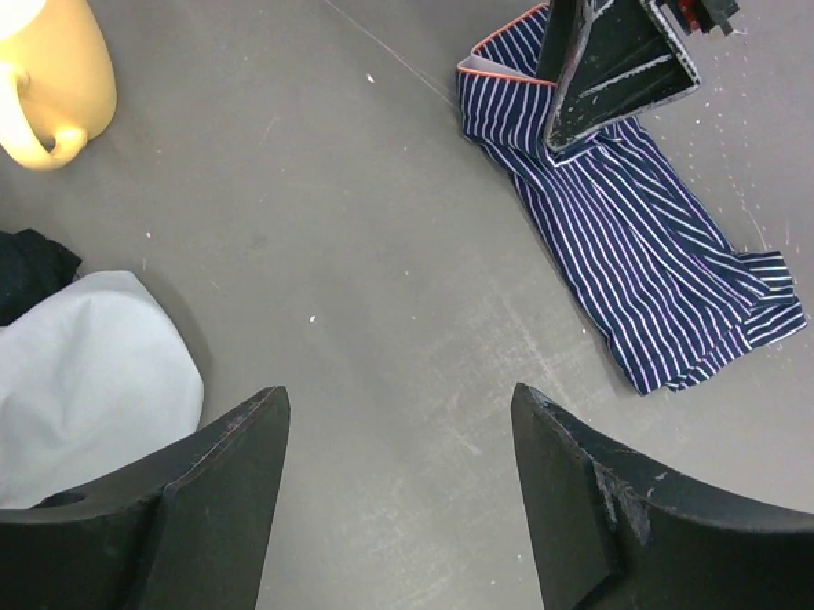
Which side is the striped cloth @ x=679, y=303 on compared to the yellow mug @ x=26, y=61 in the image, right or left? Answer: Right.
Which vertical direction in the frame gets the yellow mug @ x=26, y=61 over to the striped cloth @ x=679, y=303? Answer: Down.
